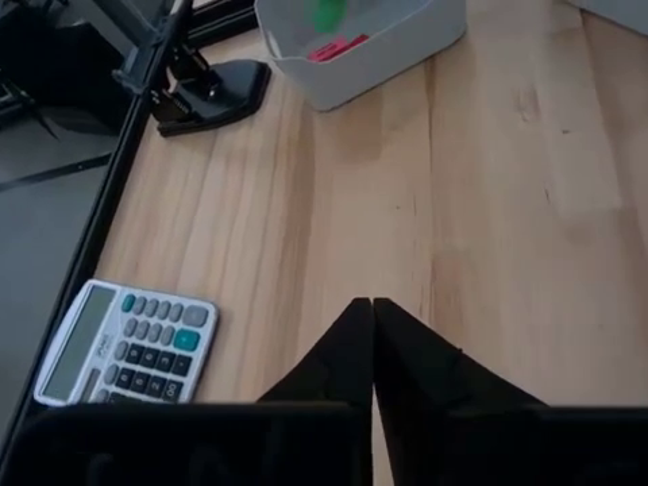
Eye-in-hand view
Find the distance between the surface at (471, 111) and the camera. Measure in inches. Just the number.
15

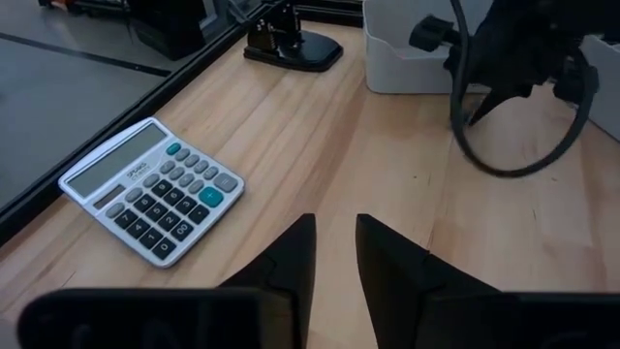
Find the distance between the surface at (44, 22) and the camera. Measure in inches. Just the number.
111

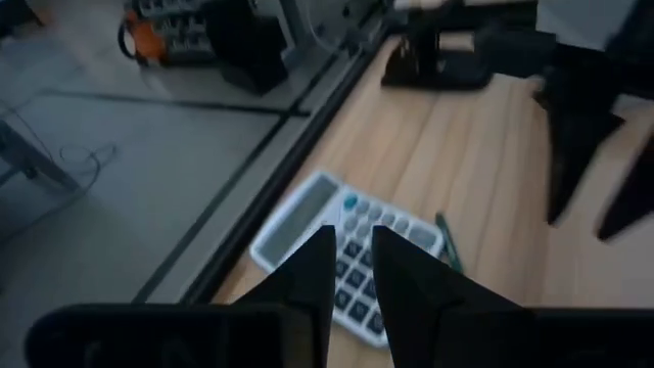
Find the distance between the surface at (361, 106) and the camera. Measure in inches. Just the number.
19

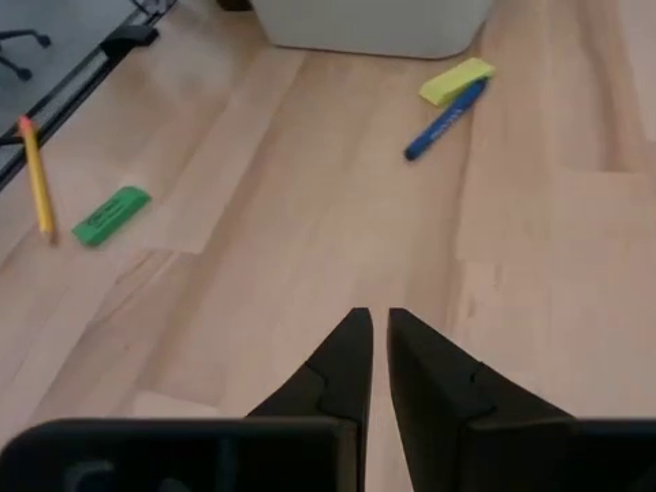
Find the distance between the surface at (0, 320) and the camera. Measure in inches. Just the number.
10

